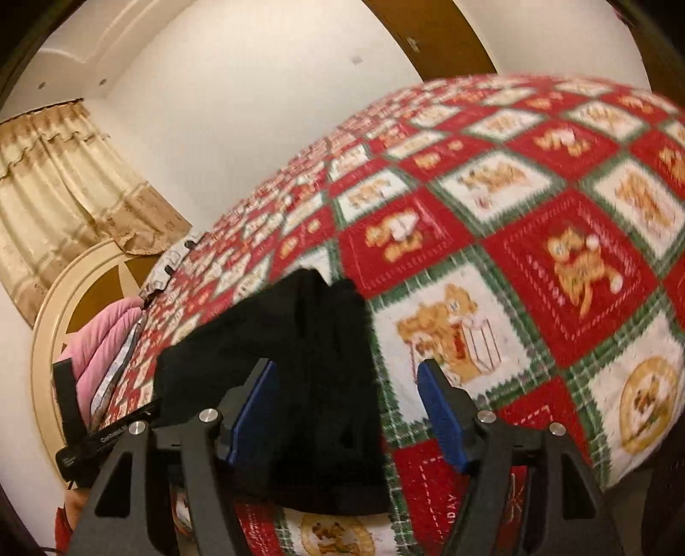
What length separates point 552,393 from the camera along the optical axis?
0.084 metres

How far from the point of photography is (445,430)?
7.5 cm

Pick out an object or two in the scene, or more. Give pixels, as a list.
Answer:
- cream headboard (60, 325)

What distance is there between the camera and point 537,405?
8.6 centimetres

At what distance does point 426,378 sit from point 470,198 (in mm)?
148

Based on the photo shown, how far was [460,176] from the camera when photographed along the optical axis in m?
0.204

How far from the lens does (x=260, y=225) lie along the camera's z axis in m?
0.569

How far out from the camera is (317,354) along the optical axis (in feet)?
0.453

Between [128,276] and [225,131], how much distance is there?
4.958 feet

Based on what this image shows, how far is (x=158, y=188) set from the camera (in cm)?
171.3

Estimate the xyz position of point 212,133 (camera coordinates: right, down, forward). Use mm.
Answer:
(-1187, -1441, 1822)

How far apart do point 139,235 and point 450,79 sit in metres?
1.899

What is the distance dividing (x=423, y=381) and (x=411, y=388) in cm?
2.6

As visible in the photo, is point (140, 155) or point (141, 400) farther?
point (140, 155)

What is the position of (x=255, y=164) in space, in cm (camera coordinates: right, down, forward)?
(-80.1, -116.6, 205.9)

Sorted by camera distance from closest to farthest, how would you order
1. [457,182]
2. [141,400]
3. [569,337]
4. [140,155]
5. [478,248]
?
[569,337] → [478,248] → [457,182] → [141,400] → [140,155]

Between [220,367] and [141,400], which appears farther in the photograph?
[141,400]

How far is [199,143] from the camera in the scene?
1843 mm
